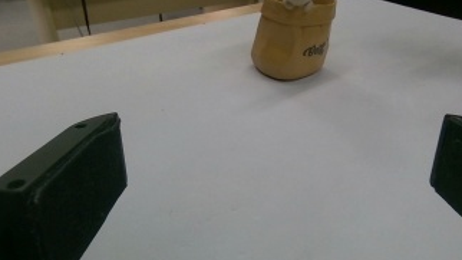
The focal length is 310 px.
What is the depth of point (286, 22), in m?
0.297
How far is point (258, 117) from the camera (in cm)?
27.5
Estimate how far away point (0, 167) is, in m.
0.209
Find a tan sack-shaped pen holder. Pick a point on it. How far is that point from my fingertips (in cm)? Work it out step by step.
Where the fingertips would meet: pixel (273, 126), depth: about 11.2 cm
Tan sack-shaped pen holder: pixel (293, 32), depth: about 30.0 cm
Ahead = object depth - fingertip depth = 30.0 - 11.2 = 18.8 cm
Right of the fingertips: about 3.6 cm
Down from the fingertips: about -8.7 cm
Straight-line distance = sqrt(ahead^2 + right^2 + down^2) = sqrt(18.8^2 + 3.6^2 + (-8.7)^2) = 21.0 cm
